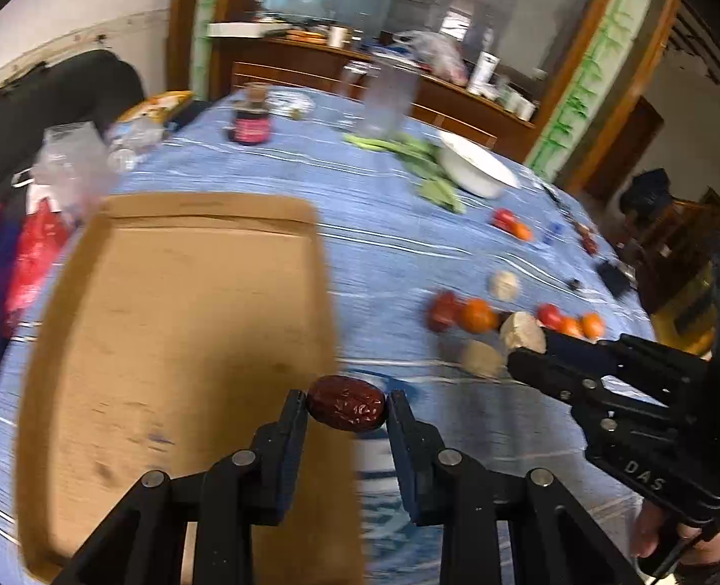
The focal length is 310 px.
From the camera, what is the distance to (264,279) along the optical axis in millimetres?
241

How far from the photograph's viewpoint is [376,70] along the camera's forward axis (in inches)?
14.70

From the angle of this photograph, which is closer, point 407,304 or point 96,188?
point 407,304

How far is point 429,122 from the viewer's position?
2.957ft

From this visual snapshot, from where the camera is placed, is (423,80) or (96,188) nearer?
(96,188)

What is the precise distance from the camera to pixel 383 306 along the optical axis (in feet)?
0.86

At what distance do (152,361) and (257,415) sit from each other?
0.08m

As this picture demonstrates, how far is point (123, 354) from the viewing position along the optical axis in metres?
0.16

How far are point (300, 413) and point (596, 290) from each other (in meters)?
0.51

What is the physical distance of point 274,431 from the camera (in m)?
0.09

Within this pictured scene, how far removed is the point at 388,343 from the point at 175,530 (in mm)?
204

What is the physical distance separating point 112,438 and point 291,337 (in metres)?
0.15

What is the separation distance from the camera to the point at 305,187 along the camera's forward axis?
1.100ft

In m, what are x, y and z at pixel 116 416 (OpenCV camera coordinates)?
(-0.153, 0.075, 0.138)

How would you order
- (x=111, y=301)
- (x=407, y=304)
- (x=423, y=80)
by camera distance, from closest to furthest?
(x=111, y=301) → (x=407, y=304) → (x=423, y=80)

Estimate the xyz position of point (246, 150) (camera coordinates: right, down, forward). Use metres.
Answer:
(-0.149, -0.194, 0.365)

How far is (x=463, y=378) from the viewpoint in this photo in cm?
24.0

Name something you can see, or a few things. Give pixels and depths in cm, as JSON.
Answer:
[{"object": "red date", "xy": [346, 404], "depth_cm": 10.9}, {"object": "cardboard tray", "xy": [163, 331], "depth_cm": 18.5}]
